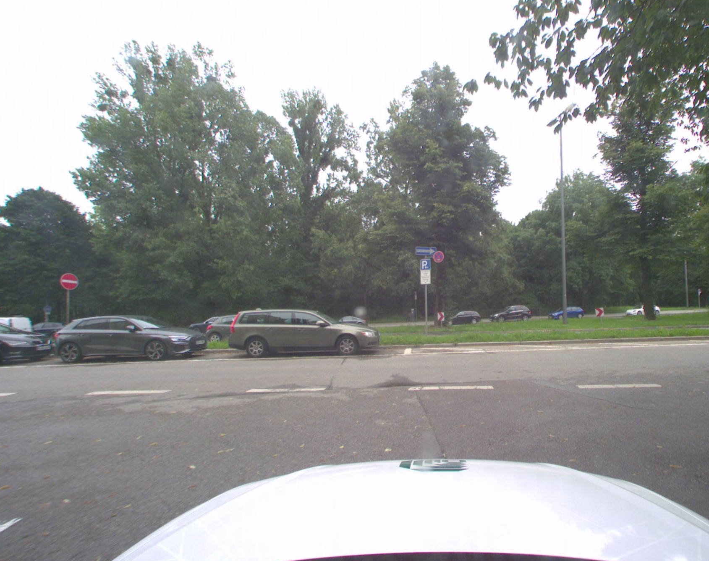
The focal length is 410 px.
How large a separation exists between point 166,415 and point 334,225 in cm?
4685

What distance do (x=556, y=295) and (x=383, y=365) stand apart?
5079 centimetres

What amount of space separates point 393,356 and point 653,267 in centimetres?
2758

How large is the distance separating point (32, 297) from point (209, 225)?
1755cm

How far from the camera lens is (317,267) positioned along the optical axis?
180 ft

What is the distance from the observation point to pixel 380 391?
746 cm

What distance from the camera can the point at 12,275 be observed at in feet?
149

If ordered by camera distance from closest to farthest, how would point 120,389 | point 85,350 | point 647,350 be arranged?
1. point 120,389
2. point 647,350
3. point 85,350

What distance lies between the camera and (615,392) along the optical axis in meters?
6.25

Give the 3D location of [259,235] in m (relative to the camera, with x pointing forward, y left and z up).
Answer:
(51.92, 10.76, 5.16)

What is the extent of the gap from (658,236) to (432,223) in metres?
15.2

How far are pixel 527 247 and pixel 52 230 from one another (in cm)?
5450

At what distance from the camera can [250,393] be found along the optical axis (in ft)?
26.0

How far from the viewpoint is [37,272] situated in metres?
46.7

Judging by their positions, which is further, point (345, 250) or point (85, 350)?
point (345, 250)

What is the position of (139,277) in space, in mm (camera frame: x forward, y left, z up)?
(47811, 21927, 80)

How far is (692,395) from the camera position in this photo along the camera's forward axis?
572 cm

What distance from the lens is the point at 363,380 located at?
871 cm

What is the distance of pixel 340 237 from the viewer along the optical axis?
51243 mm

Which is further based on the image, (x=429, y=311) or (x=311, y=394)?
(x=429, y=311)

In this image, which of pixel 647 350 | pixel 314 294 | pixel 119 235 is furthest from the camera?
pixel 314 294

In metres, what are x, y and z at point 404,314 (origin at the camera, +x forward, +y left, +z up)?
(51.96, -6.69, -4.25)

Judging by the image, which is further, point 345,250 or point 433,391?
point 345,250
